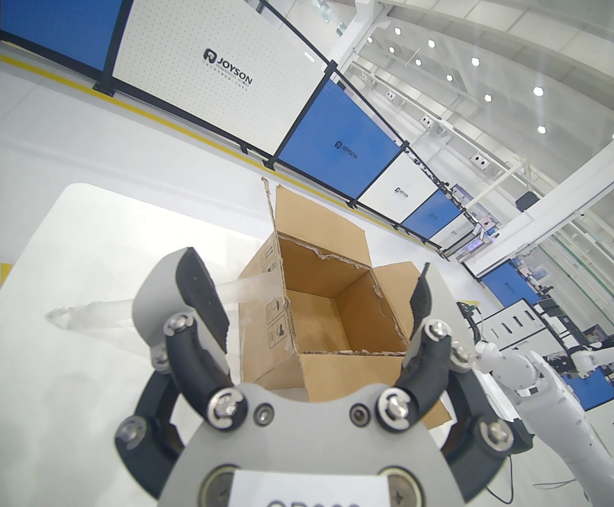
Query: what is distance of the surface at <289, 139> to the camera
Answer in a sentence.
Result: Looking through the camera, the surface at <289, 139> is about 2.44 meters away.
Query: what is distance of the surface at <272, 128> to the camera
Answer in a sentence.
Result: Looking through the camera, the surface at <272, 128> is about 2.29 meters away.
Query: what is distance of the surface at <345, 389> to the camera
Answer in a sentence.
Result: Looking through the camera, the surface at <345, 389> is about 0.31 meters away.
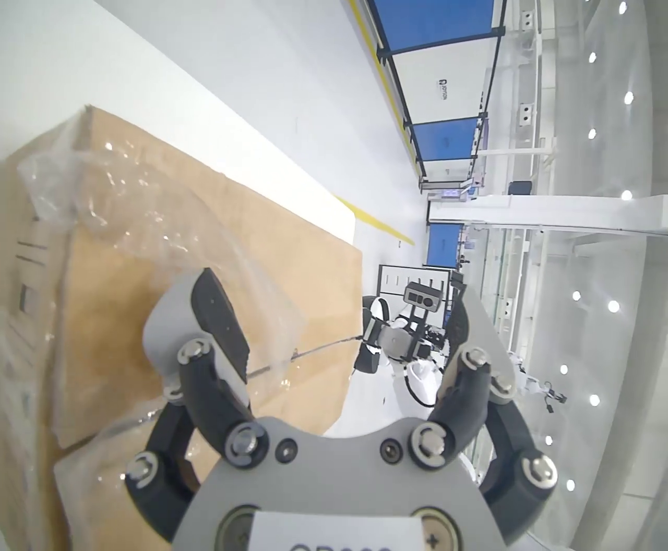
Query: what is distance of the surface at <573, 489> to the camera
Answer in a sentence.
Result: Looking through the camera, the surface at <573, 489> is about 4.13 meters away.
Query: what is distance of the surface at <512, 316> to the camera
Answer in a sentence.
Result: Looking through the camera, the surface at <512, 316> is about 5.52 meters away.
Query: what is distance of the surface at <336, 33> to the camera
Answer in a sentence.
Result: Looking through the camera, the surface at <336, 33> is about 1.65 meters away.
